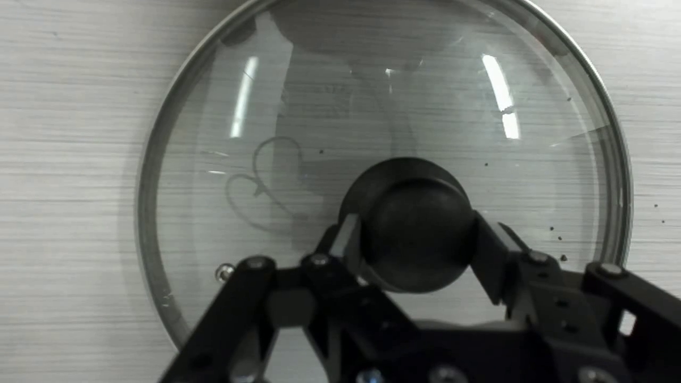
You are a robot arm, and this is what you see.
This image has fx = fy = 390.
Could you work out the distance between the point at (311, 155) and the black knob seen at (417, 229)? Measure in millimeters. 73 mm
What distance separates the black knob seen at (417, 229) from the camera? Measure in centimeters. 15.3 cm
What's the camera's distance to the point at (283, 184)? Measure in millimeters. 200 mm
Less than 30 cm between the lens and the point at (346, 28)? yes
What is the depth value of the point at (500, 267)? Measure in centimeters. 13.1 cm
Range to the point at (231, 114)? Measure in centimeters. 19.4 cm
